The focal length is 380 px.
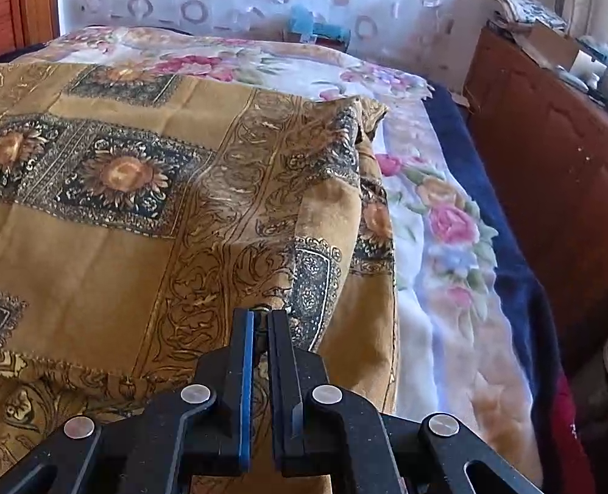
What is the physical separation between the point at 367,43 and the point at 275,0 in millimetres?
529

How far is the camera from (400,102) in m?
1.105

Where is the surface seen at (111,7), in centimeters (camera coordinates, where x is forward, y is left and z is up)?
(164.5, 107.2, 135.7)

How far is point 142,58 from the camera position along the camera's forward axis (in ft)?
3.519

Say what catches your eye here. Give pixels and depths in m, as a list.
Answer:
- bed (457, 237): 0.682 m

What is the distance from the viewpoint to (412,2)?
5.148ft

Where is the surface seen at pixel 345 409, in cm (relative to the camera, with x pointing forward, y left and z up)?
(7.4, -0.9, -3.4)

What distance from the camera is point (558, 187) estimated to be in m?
1.086

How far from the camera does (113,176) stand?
20.6cm

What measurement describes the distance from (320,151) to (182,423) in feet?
0.616

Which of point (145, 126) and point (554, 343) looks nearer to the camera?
point (145, 126)

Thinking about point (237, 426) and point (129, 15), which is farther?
point (129, 15)

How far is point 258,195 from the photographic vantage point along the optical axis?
0.205 metres

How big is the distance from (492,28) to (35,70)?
79.54 inches

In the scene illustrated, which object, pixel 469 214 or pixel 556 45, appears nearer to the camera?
pixel 469 214

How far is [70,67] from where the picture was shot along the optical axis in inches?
11.23

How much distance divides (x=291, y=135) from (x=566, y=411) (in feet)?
1.740

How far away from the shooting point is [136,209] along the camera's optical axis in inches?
7.63
